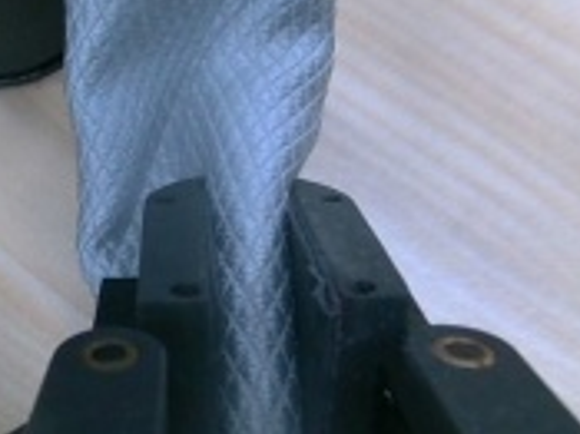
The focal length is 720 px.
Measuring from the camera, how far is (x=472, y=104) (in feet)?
0.538

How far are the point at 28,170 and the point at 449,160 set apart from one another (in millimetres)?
90

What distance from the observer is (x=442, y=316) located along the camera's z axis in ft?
0.500

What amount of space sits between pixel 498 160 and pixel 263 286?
0.086 metres

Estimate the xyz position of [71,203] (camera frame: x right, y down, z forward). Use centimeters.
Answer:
(-4.6, -0.3, 14.7)

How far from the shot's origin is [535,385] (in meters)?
0.069

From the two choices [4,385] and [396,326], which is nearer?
[396,326]

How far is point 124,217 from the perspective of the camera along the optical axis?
0.123 metres

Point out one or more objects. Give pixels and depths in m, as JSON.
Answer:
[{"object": "bunched grey cloth", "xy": [197, 1], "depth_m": 0.107}]

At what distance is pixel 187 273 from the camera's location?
8.0 cm

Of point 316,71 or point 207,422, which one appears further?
point 316,71

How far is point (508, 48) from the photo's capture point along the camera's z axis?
168mm

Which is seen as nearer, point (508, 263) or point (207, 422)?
point (207, 422)

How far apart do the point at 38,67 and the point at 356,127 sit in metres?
0.070

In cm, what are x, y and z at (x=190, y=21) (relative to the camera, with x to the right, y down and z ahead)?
(-1.5, -3.0, 10.8)

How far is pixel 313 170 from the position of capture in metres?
0.156

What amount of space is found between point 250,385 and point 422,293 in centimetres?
7.2

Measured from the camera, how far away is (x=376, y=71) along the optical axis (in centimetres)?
16.3
